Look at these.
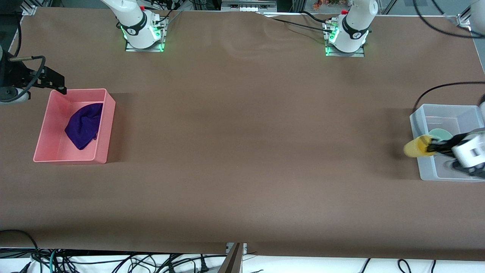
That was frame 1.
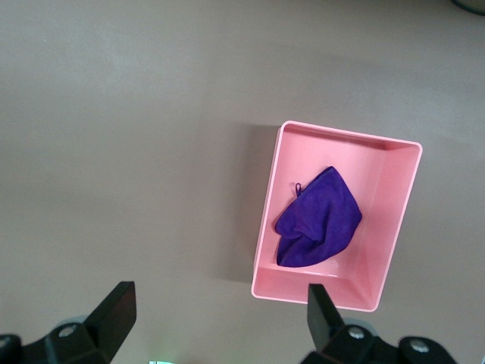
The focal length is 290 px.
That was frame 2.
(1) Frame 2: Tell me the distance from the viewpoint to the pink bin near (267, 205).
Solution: approx. 51.6 centimeters
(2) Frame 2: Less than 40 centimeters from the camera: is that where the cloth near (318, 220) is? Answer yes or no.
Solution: no
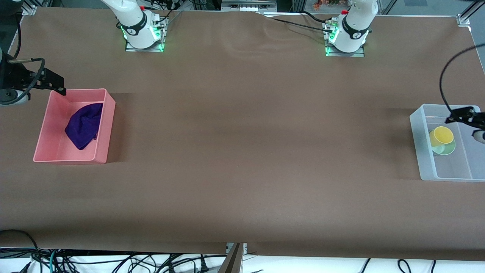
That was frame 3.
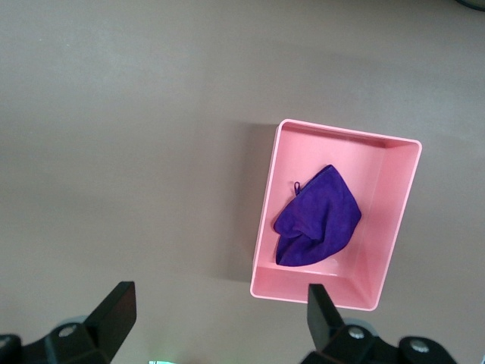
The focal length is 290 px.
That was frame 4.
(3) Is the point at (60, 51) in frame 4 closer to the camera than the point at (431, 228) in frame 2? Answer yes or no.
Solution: yes
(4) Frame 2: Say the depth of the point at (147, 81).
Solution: approx. 54.3 centimeters
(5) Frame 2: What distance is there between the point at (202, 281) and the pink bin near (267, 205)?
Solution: approx. 24.7 centimeters
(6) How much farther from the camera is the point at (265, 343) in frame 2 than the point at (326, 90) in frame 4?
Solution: 11.7 centimeters
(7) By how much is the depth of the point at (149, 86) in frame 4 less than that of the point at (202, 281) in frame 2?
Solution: 9.0 centimeters
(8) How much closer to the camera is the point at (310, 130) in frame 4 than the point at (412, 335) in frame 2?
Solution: 10.7 centimeters
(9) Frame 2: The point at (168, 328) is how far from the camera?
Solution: approx. 65.4 centimeters
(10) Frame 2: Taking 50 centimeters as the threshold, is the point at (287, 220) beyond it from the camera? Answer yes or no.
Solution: yes
